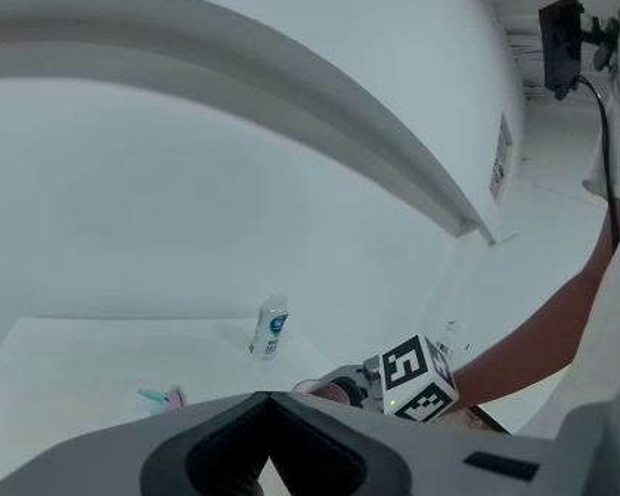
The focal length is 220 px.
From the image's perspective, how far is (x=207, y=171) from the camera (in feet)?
1.736

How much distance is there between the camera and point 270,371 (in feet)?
1.571

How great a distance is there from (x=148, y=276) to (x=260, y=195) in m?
0.387

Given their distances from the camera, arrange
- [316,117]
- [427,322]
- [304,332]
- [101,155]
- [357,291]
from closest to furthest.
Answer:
1. [101,155]
2. [316,117]
3. [304,332]
4. [357,291]
5. [427,322]

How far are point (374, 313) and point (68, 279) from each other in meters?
1.285

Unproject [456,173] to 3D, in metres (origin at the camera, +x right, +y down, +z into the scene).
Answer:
(0.675, -0.354, 0.966)

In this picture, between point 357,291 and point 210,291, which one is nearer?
point 210,291

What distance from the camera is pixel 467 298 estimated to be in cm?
189.5

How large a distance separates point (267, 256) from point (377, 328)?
883 mm

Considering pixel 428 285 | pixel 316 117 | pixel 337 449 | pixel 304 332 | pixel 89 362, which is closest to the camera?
pixel 337 449

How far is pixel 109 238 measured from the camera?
16.41 inches

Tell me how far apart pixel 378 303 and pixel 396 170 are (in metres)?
0.655

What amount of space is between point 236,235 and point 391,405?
55.7 centimetres

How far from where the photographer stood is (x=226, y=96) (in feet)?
1.666

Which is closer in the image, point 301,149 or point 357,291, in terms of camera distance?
point 301,149

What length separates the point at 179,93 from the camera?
440mm

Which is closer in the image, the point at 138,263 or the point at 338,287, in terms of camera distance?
the point at 138,263

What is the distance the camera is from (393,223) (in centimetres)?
103.3

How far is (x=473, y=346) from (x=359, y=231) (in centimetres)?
196.4

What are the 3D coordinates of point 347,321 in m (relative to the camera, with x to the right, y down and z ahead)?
(0.190, 0.349, 1.052)

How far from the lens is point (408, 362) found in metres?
0.216

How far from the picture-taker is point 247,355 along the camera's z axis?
505mm

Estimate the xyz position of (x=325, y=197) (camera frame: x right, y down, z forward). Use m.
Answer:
(0.054, -0.173, 0.769)
